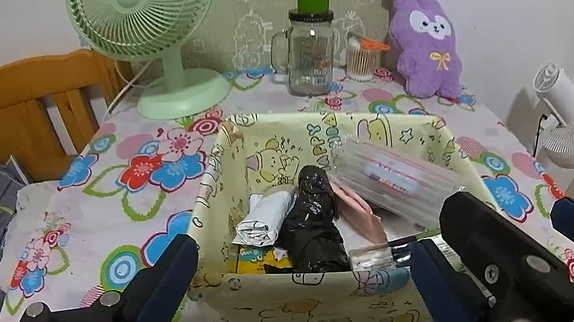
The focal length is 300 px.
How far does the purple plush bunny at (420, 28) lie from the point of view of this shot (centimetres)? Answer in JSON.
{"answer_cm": 47.7}
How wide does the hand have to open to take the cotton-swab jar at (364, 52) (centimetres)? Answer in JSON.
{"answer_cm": 6.6}
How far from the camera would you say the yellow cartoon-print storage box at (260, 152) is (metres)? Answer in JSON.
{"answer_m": 0.262}
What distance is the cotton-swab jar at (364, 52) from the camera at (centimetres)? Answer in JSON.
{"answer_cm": 51.0}
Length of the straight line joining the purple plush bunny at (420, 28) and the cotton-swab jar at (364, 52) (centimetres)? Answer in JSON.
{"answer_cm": 11.7}
